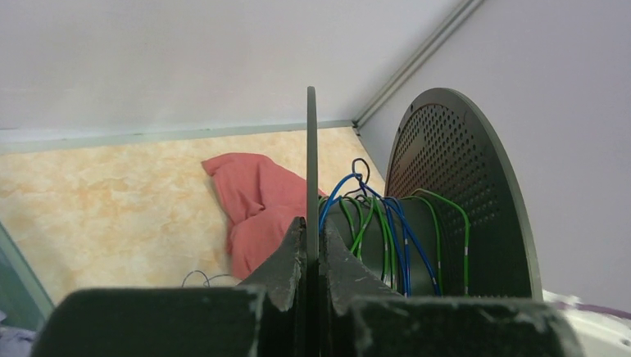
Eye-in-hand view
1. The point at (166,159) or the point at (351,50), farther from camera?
The point at (351,50).
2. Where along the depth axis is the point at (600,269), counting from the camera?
71.1 cm.
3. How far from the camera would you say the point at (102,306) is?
3.4 cm.
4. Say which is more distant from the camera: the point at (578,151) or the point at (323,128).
The point at (323,128).
